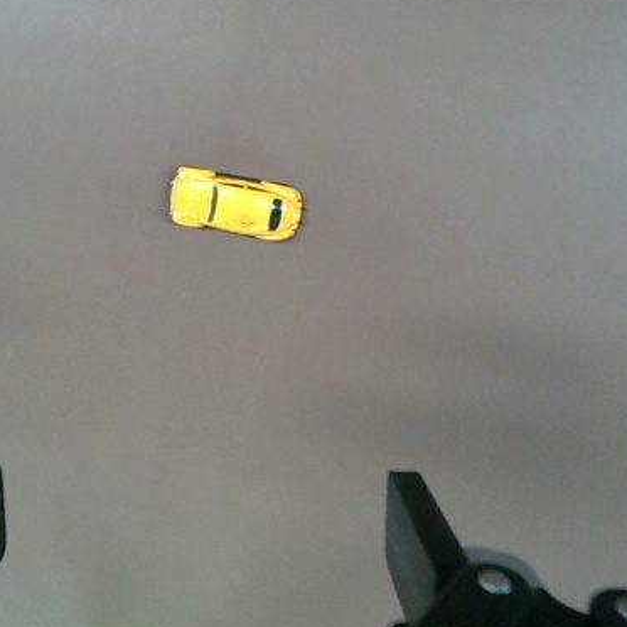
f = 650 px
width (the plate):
Can't see any plate
